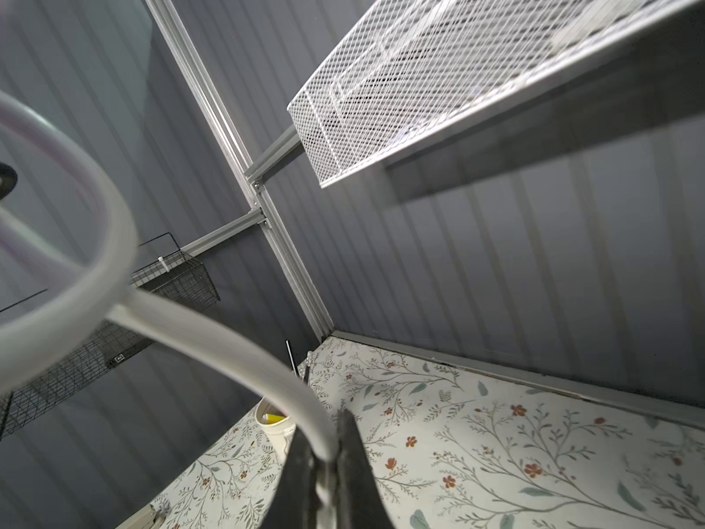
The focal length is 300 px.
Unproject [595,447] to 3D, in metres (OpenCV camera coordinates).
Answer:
(0.252, 0.178, 0.334)

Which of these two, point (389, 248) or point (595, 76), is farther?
point (389, 248)

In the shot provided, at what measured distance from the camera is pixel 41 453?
19.78 inches

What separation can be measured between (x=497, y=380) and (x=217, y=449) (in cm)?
54.8

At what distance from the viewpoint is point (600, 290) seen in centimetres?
35.4

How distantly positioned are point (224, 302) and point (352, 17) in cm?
61.0

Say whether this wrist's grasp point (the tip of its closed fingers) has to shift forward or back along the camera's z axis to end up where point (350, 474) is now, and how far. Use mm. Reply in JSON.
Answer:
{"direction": "back", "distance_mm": 26}

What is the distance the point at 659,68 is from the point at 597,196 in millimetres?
104

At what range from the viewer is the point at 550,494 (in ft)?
1.029

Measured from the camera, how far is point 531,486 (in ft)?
1.069

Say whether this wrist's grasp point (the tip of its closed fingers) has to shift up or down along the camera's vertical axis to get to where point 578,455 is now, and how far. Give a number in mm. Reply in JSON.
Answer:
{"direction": "down", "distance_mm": 137}

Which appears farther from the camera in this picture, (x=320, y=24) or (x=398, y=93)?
(x=320, y=24)

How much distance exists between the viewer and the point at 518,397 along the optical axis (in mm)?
418

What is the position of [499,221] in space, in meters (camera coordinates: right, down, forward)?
(0.185, -0.052, 0.393)

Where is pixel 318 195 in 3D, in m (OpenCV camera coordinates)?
(-0.078, -0.140, 0.636)

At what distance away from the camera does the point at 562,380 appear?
418 mm

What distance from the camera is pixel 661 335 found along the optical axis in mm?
337

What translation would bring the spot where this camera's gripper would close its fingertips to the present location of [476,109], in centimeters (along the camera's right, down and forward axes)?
(9.7, -15.6, 12.9)

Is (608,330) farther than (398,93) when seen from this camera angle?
Yes

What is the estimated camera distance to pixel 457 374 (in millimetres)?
500

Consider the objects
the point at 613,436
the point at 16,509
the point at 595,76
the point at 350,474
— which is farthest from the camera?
the point at 16,509

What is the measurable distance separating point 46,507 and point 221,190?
0.669m

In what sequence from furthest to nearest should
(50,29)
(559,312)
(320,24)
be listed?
1. (50,29)
2. (320,24)
3. (559,312)

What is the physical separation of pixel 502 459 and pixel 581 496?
7.3 centimetres

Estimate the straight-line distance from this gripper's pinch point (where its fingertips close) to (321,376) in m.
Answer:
0.604

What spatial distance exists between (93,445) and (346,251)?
62.2 cm

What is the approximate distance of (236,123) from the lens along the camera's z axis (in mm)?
718
